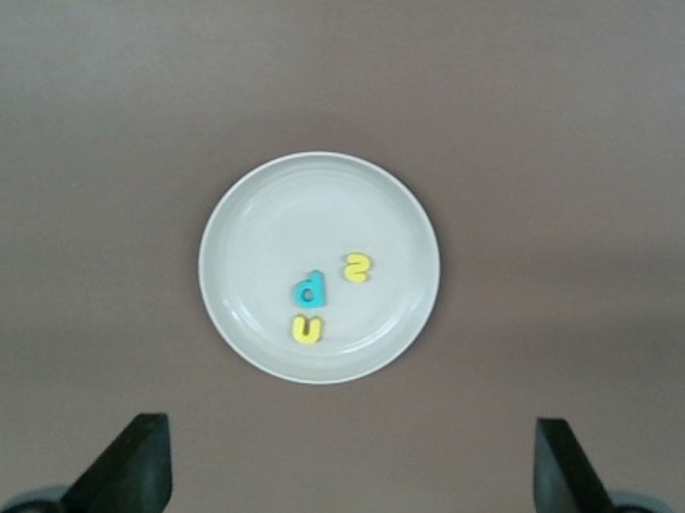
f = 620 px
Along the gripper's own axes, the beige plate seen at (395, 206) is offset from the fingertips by 1 cm right, 2 cm up and 36 cm forward.
